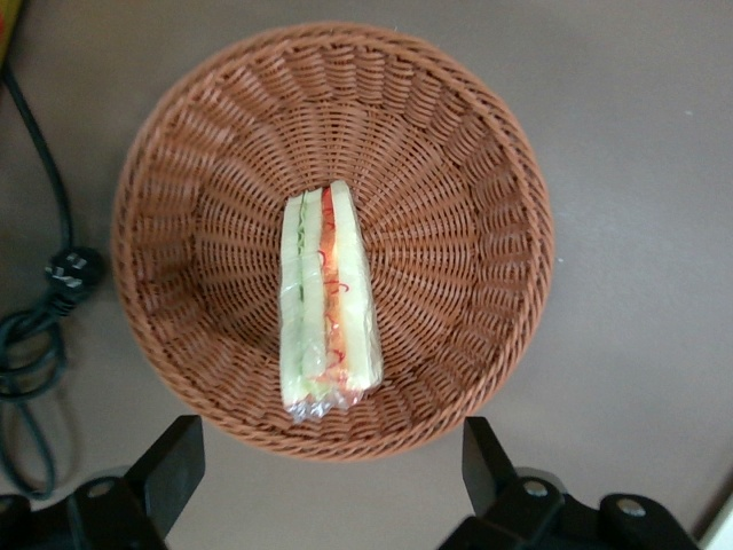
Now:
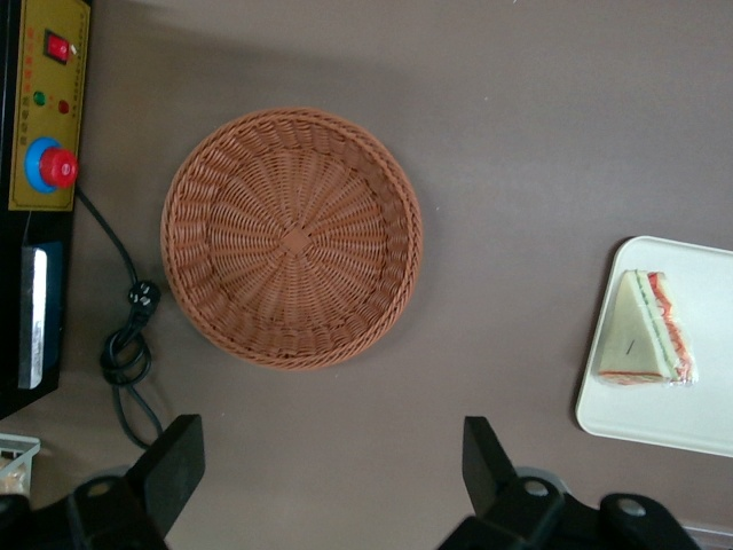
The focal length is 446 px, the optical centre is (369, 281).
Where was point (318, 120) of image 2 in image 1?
[434, 68]
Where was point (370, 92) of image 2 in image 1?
[515, 51]
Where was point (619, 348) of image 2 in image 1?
out of view
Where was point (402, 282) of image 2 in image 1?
[490, 367]
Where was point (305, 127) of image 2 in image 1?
[405, 74]
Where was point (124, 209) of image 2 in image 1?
[77, 126]
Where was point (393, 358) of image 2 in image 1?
[427, 457]
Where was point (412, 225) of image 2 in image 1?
[534, 283]
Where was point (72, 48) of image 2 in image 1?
out of view
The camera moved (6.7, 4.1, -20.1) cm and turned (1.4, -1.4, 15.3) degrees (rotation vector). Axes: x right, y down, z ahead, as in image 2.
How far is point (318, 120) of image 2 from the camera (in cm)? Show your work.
In image 1: (434, 68)
Lens distortion: small
Corrected for the turn = (434, 68) rotated by (-1.4, 1.4, -15.3) degrees = (388, 70)
Parallax in x = 388 - 318 = 70 px
Pixels from centre = 388 - 369 = 19 px
Depth = (focal length * move right - pixels from centre * move ahead) / parallax = (446 * 6.7 - 19 * (-20.1)) / 70 = (2988.2 - (-381.9)) / 70 = 3370.1 / 70 = 48.1 cm
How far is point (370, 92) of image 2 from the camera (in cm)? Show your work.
In image 1: (515, 51)
Lens distortion: small
Corrected for the turn = (515, 51) rotated by (-1.4, 1.4, -15.3) degrees = (461, 32)
Parallax in x = 461 - 370 = 91 px
Pixels from centre = 461 - 369 = 92 px
Depth = (focal length * move right - pixels from centre * move ahead) / parallax = (446 * 6.7 - 92 * (-20.1)) / 91 = (2988.2 - (-1849.2)) / 91 = 4837.4 / 91 = 53.2 cm
